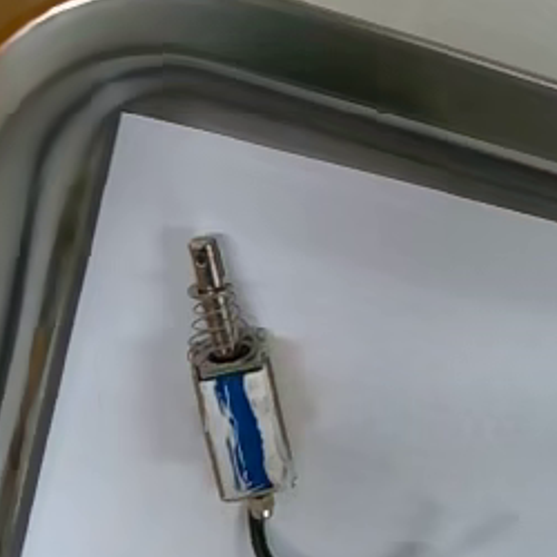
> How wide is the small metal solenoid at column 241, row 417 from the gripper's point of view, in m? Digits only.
0.015
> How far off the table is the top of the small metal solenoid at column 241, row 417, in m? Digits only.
0.015
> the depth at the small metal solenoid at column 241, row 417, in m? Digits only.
0.169
